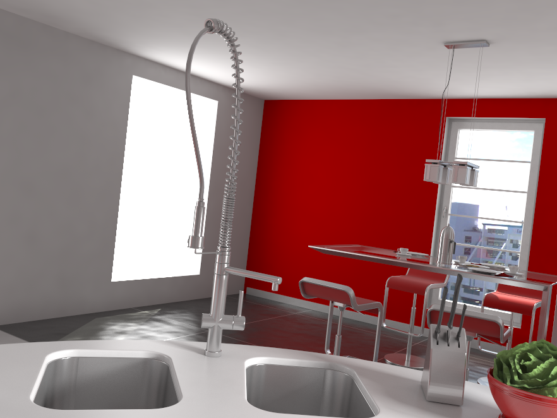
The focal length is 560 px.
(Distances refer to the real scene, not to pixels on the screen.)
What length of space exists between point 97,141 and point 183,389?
450 cm

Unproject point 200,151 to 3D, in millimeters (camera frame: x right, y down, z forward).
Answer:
(-952, -706, 6867)

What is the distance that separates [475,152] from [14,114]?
4500 millimetres

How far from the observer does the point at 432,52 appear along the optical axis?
14.3 ft

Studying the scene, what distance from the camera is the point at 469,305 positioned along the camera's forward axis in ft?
19.4

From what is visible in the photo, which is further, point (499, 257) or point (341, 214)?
point (341, 214)

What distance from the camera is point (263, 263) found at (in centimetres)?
736

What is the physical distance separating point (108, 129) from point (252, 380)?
172 inches

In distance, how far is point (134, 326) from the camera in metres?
5.22

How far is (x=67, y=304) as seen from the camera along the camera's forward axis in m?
5.33

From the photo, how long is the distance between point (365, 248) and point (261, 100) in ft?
11.4

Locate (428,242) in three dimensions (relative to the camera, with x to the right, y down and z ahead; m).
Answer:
(1.64, 0.37, 6.10)

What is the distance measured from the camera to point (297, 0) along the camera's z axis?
3.57 metres

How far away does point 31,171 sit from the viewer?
16.1 ft

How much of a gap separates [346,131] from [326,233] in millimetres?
1271

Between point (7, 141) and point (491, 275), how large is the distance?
3911mm

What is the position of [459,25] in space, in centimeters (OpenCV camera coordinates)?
(120, -121, 367)

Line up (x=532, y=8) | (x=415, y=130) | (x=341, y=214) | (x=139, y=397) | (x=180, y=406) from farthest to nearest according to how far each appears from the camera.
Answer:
(x=341, y=214) → (x=415, y=130) → (x=532, y=8) → (x=139, y=397) → (x=180, y=406)

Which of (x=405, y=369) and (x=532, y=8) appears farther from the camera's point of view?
(x=532, y=8)

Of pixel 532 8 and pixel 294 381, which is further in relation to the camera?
pixel 532 8

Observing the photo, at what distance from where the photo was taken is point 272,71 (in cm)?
567

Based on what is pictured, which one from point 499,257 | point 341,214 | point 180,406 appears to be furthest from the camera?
point 341,214

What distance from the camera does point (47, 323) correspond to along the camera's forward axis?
5.02 m
